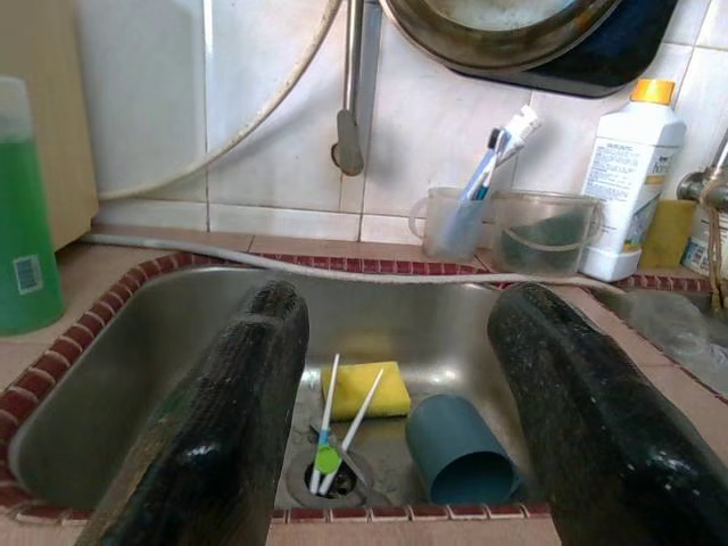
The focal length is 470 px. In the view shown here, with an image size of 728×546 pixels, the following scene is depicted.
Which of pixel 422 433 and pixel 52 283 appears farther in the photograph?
pixel 422 433

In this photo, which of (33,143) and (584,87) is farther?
(584,87)

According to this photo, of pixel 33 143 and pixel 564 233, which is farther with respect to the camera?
pixel 564 233

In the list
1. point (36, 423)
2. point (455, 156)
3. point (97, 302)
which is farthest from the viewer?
point (455, 156)

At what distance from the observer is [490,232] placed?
547 millimetres

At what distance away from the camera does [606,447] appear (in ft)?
0.202

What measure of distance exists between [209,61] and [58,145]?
7.10 inches

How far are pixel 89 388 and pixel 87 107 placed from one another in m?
0.333

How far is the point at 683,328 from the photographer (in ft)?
1.853

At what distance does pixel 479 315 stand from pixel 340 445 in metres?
0.211

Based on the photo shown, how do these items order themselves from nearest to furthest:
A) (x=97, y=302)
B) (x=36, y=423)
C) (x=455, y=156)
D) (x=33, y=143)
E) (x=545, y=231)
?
(x=36, y=423), (x=33, y=143), (x=97, y=302), (x=545, y=231), (x=455, y=156)

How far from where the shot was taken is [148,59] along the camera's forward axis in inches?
19.59

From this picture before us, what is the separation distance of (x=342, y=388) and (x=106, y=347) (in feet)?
0.824

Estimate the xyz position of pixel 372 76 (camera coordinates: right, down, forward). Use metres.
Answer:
(0.006, -0.221, 0.530)

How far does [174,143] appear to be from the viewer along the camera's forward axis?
53.1 centimetres

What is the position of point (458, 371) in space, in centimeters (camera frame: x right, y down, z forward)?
(11.1, 12.4, 55.9)

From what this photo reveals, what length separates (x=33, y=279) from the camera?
32.3cm

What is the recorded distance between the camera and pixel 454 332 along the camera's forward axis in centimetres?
54.9

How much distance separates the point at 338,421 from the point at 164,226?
0.313 metres

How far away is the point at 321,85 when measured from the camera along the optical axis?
1.727ft

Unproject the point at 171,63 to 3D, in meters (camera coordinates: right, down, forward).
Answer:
(-0.214, -0.225, 0.502)

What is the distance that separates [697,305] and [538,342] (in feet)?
2.118

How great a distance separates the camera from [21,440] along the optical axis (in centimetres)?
25.1
